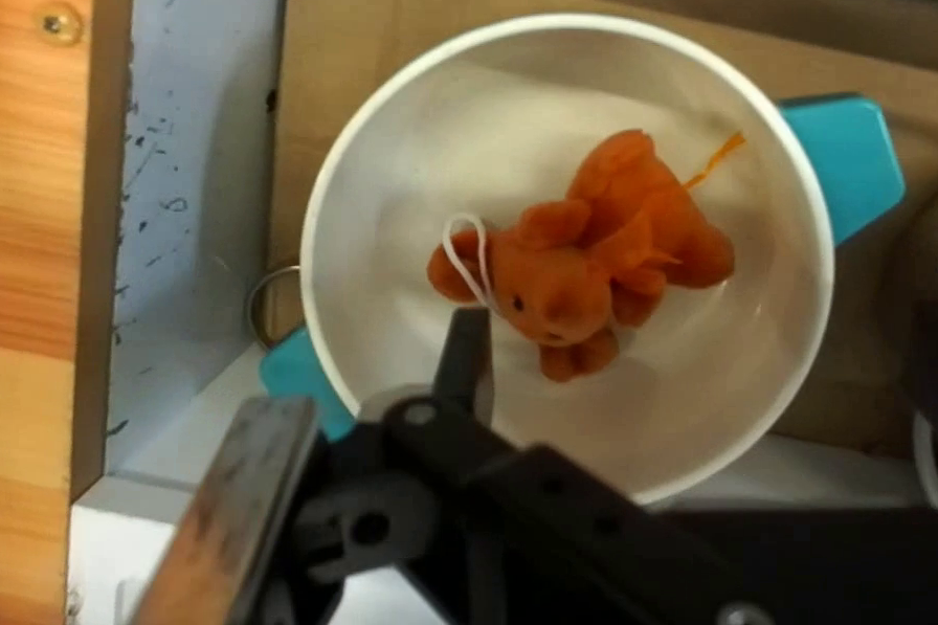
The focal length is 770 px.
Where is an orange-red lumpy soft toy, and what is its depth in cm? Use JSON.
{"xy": [620, 241], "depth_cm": 19.9}
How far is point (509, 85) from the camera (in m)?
0.214
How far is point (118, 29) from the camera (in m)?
0.152
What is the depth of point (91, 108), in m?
0.149
